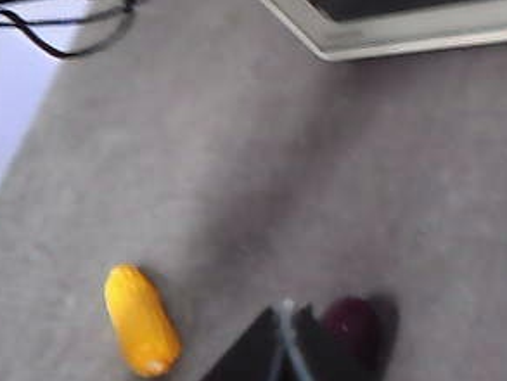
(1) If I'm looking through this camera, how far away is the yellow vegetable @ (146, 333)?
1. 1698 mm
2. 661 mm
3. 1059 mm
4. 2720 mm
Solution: 2. 661 mm
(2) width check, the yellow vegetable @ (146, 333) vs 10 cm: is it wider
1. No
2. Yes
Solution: 1. No
